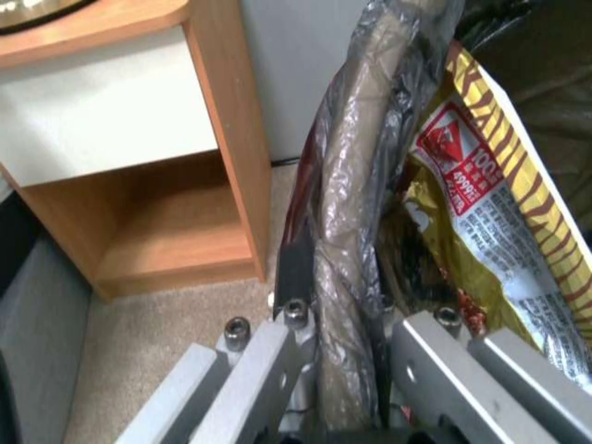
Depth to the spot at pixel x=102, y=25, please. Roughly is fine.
Around 37 cm.
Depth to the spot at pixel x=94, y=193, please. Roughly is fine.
Around 70 cm.
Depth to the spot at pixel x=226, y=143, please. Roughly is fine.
Around 46 cm.
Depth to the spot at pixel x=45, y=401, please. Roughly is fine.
Around 54 cm.
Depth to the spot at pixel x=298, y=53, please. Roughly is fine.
Around 71 cm.
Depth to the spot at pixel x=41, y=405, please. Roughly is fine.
Around 53 cm.
